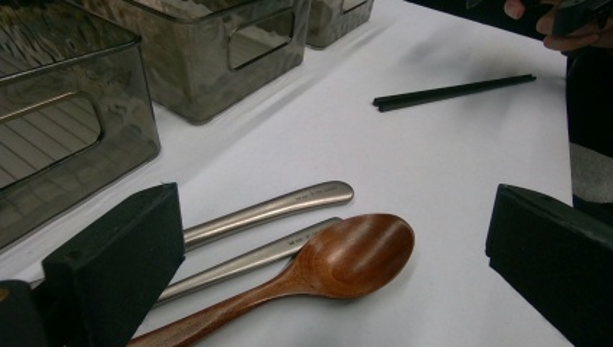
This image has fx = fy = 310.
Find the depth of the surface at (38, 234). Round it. 16 centimeters
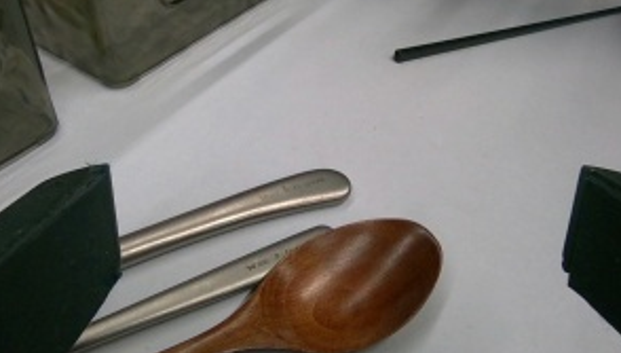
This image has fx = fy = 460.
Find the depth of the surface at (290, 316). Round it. 14 centimeters
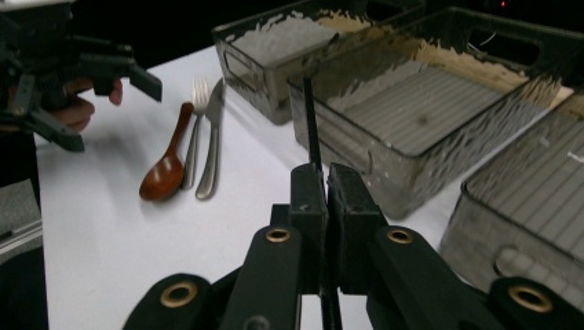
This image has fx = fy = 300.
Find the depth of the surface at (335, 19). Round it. 51 centimeters
